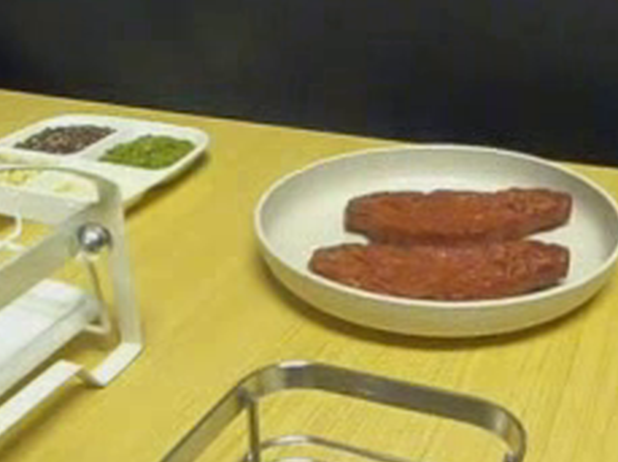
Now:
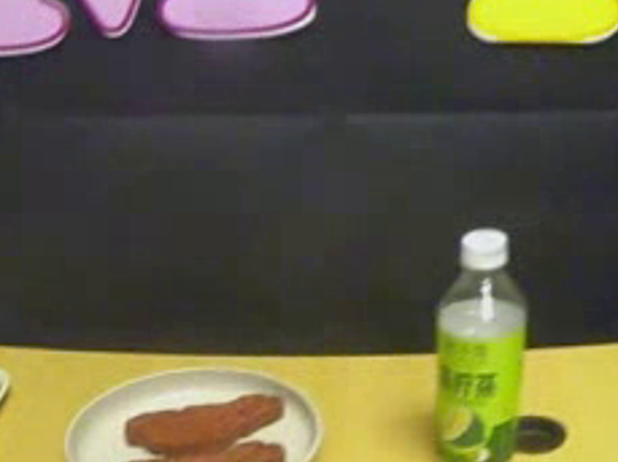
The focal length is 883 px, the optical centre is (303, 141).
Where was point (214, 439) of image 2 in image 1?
[469, 232]
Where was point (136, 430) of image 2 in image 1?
[360, 210]
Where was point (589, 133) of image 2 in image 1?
out of view
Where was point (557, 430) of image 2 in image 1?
out of view
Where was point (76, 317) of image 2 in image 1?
[318, 103]
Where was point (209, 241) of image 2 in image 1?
[499, 15]
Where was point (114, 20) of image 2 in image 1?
out of view
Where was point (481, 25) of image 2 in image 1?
out of view
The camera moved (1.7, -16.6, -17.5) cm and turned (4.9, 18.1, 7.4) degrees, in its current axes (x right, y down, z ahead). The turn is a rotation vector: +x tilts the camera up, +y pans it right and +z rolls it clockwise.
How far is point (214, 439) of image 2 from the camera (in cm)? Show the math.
Same point in image 1: (469, 232)
Lens distortion: too large to triangulate
Depth ≈ 63.0 cm
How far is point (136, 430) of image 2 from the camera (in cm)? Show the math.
Same point in image 1: (360, 210)
Lens distortion: too large to triangulate
Depth ≈ 64.6 cm
